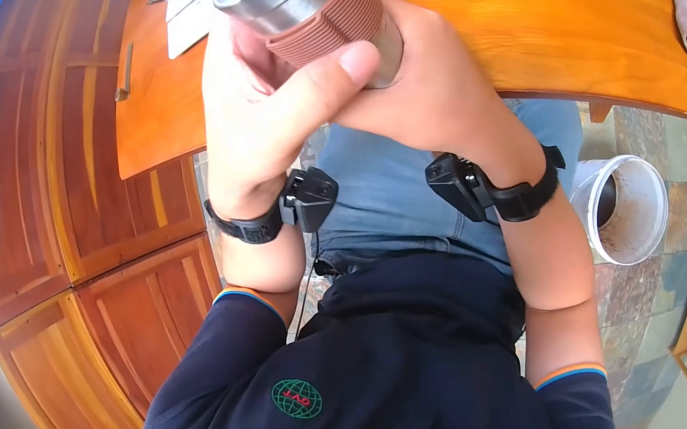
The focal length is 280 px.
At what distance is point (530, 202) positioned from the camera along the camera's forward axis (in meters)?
0.16

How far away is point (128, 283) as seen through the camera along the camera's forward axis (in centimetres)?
88.3

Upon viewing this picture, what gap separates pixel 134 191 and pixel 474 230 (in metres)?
1.26

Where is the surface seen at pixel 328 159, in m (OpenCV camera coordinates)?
(-0.026, -0.091, 0.468)

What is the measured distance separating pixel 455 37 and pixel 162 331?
1.23 meters

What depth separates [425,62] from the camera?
0.13 meters

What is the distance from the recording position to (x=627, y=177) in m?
0.54

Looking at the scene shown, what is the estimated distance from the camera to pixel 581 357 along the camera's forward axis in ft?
0.55

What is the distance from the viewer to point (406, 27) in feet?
0.40

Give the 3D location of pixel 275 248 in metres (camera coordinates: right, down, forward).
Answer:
(-0.062, 0.030, 0.249)

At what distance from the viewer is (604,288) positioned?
705 mm

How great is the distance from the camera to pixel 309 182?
210mm

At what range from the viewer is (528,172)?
148mm

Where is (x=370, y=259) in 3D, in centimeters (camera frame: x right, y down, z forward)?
(3.7, 6.3, 39.7)
